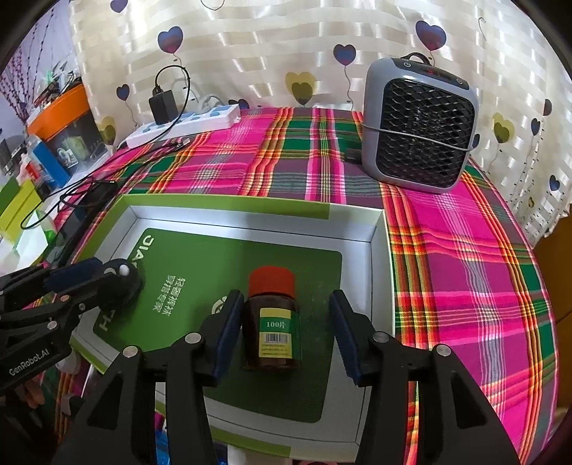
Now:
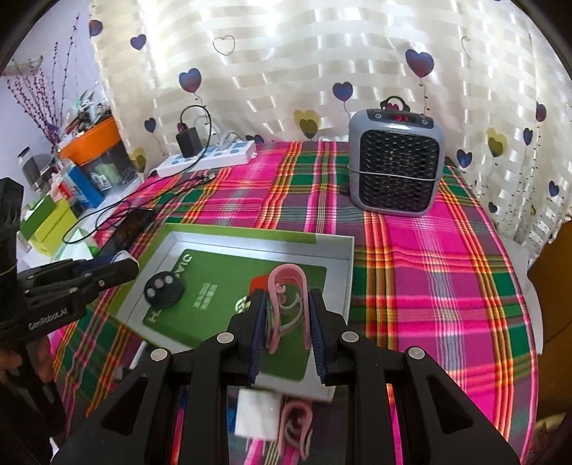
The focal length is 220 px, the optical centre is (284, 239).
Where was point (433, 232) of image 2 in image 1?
[459, 213]
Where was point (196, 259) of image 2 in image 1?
[159, 242]
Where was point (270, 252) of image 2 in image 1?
[261, 231]
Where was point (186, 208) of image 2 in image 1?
[153, 178]
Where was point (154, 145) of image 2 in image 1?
[126, 114]
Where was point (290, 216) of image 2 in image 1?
[284, 184]
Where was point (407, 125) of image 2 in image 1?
[441, 80]
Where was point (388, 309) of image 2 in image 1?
[426, 309]
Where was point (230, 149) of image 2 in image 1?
[209, 112]
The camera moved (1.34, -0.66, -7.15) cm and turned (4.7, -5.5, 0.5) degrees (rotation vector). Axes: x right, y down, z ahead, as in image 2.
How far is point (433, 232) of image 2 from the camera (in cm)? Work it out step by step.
Match in image 1: (459, 213)
Lens distortion: too large to triangulate
Estimated depth ~ 23.5 cm
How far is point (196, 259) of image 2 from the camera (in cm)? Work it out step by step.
Match in image 1: (159, 242)
Lens distortion: too large to triangulate
Estimated depth ~ 25.8 cm
